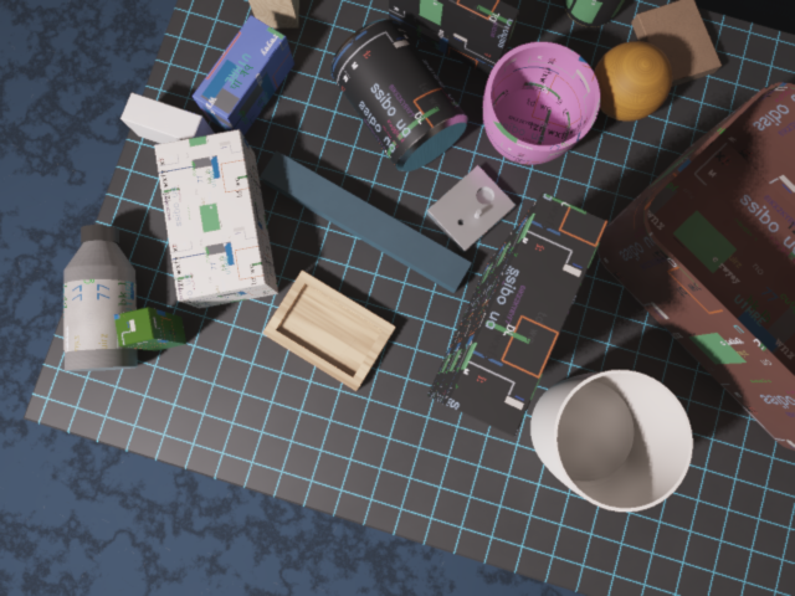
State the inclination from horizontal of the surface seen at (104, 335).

30 deg

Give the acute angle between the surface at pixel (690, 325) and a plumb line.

0 deg

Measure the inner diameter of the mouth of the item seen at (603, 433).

9.5 centimeters

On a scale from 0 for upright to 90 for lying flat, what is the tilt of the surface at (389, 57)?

84 deg

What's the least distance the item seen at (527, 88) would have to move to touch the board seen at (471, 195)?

2.1 centimeters

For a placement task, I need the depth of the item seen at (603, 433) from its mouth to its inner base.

9.8 centimeters

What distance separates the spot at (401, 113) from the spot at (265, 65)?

12.9 centimeters

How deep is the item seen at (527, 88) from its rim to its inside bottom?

6.0 centimeters

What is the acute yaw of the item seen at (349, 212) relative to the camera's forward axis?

61 deg

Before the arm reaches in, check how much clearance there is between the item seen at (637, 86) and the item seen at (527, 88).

1.3 centimeters

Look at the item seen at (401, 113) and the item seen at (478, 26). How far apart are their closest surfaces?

1.7 centimeters

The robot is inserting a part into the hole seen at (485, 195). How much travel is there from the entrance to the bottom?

1.0 centimeters

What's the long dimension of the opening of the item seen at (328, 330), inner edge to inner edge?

7.9 centimeters

